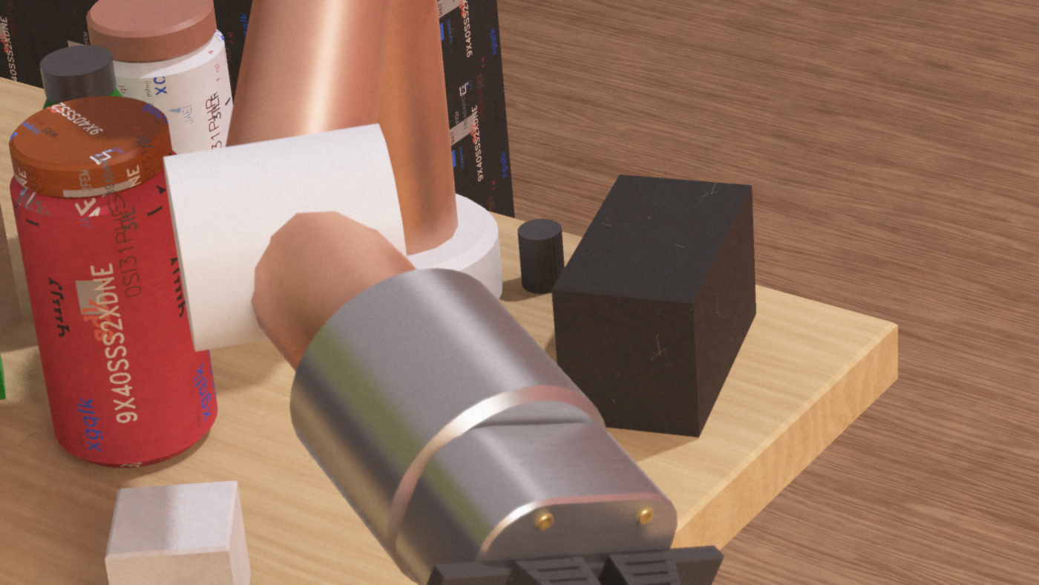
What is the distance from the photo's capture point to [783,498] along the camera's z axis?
2.505m

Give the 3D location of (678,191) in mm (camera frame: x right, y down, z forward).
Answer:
(65, -41, 1136)

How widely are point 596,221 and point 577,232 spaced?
1.843 meters

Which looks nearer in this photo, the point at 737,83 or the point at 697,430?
the point at 697,430

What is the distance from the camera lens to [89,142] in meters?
1.046

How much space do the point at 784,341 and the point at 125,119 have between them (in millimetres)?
286

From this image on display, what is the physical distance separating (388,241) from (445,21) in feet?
6.237

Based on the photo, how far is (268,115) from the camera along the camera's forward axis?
2.843 feet

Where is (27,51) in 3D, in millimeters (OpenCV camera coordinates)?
(-481, -235, 2725)

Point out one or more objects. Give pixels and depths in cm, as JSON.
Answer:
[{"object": "cap", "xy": [540, 255], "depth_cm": 118.7}, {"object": "cube", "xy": [178, 536], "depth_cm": 98.0}]

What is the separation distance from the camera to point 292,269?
0.819 meters

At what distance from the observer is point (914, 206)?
9.702ft

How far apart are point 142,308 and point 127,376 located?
0.030 m

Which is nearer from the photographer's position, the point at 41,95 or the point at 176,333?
the point at 176,333

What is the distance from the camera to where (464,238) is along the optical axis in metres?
1.171

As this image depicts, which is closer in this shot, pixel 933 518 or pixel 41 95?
pixel 41 95

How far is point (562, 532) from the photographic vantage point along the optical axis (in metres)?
0.735

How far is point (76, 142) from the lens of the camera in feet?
3.434
